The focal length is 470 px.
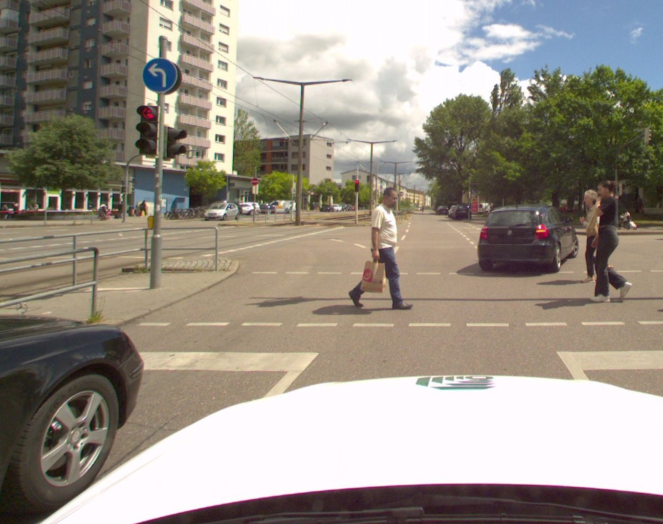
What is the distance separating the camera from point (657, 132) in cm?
2872

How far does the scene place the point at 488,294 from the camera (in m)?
7.45

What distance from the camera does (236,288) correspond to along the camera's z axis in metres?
9.02

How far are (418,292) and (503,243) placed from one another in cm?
250

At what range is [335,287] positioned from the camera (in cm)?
881

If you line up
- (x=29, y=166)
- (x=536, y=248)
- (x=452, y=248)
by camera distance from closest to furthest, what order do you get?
1. (x=536, y=248)
2. (x=452, y=248)
3. (x=29, y=166)

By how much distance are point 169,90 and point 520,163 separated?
126 ft

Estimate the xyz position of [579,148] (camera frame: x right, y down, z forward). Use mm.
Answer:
(18851, -8333, 32298)

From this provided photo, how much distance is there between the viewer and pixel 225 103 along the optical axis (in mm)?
75524

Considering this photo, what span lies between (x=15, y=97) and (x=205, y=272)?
82781 millimetres

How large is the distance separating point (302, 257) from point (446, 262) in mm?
4007

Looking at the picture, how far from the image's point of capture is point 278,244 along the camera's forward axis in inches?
726

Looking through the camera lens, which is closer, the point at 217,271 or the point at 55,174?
the point at 217,271

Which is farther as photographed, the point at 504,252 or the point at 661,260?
the point at 661,260

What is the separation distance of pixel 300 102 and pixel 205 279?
24.9 metres

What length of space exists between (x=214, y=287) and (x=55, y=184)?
145 ft

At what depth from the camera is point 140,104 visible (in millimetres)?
65835

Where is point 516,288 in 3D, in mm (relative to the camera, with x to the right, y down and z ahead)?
(3111, 487, 7621)

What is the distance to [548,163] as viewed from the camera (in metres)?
33.5

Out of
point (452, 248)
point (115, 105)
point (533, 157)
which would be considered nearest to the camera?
point (452, 248)

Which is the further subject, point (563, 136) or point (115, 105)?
point (115, 105)

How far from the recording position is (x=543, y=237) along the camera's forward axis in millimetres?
8720

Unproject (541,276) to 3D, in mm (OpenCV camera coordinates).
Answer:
(4090, 334, 8718)
